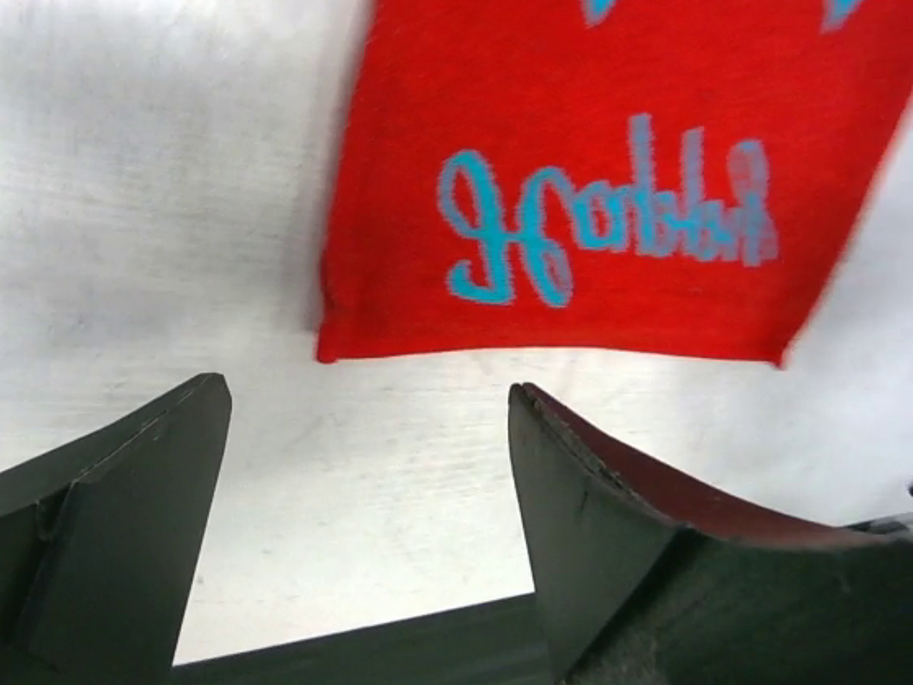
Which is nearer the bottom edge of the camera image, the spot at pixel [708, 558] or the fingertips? the spot at pixel [708, 558]
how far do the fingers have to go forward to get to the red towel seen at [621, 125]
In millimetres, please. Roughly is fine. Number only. 114
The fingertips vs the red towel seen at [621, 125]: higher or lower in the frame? lower
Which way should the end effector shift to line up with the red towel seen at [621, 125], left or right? right
